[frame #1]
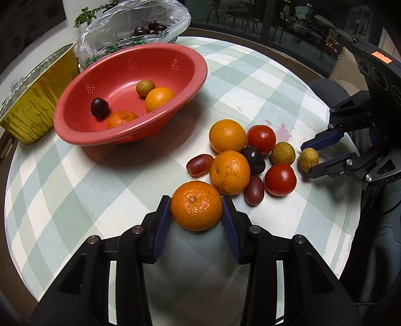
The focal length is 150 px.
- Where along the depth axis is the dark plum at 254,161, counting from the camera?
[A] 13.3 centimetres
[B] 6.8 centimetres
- A
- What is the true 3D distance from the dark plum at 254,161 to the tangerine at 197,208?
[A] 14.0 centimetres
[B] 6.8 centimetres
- B
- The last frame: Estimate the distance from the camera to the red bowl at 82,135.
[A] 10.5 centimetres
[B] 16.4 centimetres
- A
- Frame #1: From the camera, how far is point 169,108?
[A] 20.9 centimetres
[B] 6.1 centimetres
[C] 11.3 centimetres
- C
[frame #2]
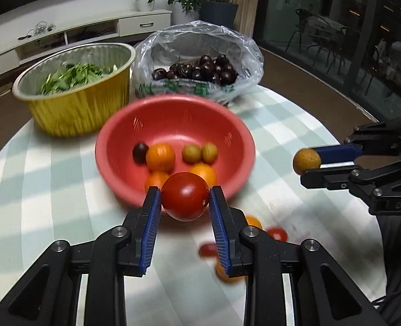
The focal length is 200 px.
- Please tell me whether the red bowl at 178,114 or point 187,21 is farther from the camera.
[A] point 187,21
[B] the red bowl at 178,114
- A
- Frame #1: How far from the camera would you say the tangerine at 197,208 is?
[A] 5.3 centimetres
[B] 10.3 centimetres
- B
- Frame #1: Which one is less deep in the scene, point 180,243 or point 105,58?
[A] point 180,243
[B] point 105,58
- A
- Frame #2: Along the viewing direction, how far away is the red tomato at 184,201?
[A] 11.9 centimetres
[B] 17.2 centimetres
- A
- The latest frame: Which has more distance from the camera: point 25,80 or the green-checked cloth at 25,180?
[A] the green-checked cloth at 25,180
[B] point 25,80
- B
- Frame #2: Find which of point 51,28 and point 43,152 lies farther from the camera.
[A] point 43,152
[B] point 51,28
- B
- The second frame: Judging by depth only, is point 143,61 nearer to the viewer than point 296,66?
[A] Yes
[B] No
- A
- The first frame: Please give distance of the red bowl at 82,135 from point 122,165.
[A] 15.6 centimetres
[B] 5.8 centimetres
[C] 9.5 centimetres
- B
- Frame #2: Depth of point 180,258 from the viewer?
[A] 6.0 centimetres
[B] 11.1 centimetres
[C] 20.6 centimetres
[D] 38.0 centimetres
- C
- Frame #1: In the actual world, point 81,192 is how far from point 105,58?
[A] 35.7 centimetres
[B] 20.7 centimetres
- B
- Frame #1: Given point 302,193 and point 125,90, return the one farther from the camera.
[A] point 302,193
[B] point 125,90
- B
